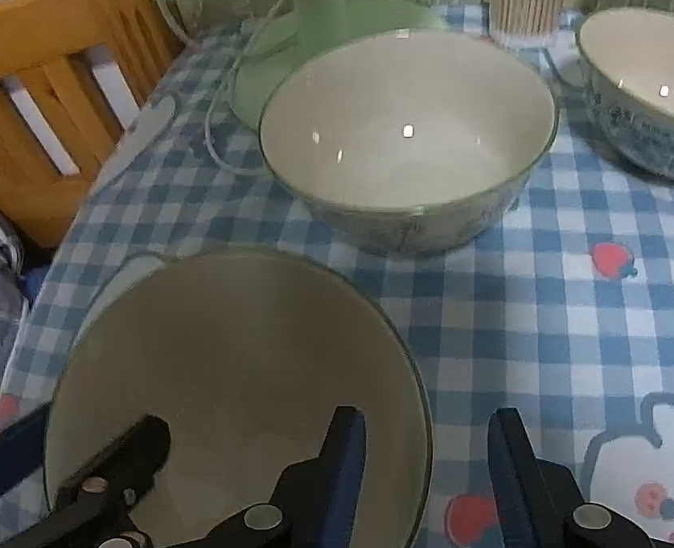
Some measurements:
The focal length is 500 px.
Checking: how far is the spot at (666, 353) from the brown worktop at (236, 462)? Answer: No brown worktop in view, so I can't say.
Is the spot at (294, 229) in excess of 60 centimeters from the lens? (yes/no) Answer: No.
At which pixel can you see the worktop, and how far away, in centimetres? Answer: (670, 308), 19.9 centimeters
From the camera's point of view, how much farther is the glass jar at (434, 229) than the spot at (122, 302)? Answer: No glass jar in view, so I can't say.
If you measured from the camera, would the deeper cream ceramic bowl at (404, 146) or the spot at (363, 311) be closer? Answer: The spot at (363, 311), I think.
